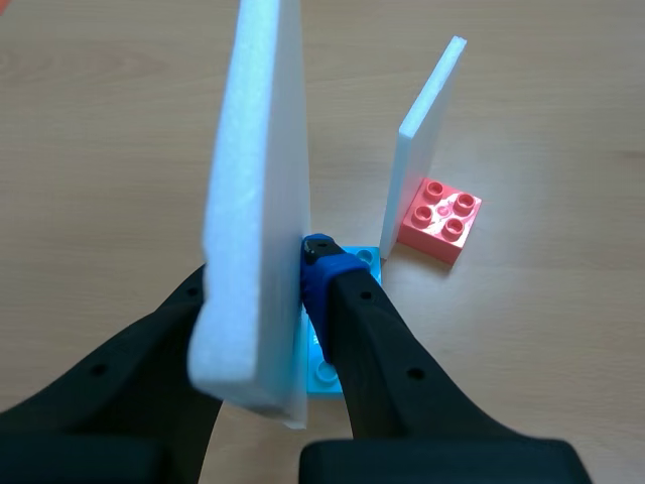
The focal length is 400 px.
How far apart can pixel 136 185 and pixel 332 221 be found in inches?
4.88

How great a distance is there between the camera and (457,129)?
25.0cm

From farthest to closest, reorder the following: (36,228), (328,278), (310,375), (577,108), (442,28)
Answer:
(442,28) → (577,108) → (36,228) → (310,375) → (328,278)

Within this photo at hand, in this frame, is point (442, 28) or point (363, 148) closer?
point (363, 148)

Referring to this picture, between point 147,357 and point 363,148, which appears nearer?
point 147,357

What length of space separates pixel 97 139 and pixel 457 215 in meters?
0.233

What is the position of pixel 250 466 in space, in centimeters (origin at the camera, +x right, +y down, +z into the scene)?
(-3.5, 10.1, 17.5)

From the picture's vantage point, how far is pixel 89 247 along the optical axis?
22.4 cm

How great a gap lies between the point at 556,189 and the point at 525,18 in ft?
0.508

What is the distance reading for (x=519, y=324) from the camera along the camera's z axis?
19.4cm

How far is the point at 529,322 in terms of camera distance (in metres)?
0.195

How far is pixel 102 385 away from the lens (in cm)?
6.1

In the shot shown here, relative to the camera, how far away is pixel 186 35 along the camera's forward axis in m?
0.302

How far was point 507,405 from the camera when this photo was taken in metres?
0.180

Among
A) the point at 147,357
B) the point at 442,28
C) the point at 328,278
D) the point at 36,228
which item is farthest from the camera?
the point at 442,28

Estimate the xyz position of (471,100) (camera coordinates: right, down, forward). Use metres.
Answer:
(0.095, -0.093, 0.261)

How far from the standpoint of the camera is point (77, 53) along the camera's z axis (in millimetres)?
297

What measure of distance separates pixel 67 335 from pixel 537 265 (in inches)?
9.78

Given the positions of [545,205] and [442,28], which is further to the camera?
[442,28]

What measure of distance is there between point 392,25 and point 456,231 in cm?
19.0

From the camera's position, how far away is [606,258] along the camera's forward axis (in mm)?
208

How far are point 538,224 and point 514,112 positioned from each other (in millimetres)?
83

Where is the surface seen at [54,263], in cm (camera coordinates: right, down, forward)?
(-15.5, 1.3, 22.0)
